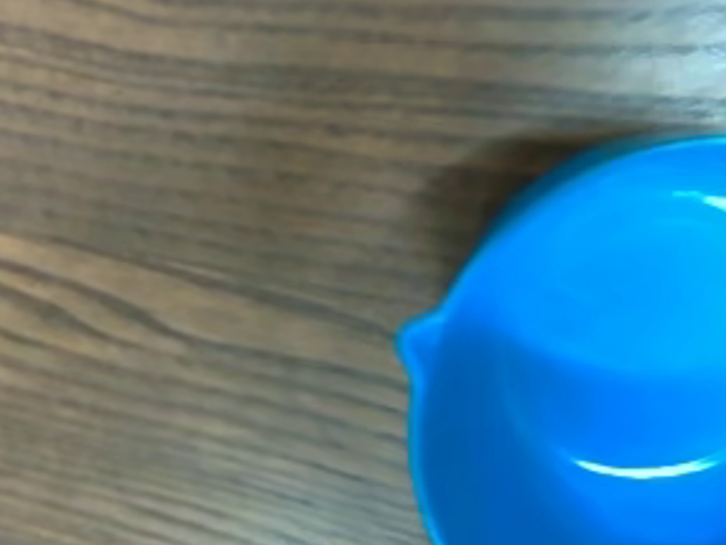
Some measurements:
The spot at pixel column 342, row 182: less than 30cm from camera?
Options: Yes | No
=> Yes
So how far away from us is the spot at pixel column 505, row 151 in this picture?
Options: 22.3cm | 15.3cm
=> 15.3cm
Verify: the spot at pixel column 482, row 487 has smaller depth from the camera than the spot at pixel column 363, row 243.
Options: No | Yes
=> Yes
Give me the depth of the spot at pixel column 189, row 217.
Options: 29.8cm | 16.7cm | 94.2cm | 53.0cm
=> 16.7cm
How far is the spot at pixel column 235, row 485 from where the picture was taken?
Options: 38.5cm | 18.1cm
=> 18.1cm
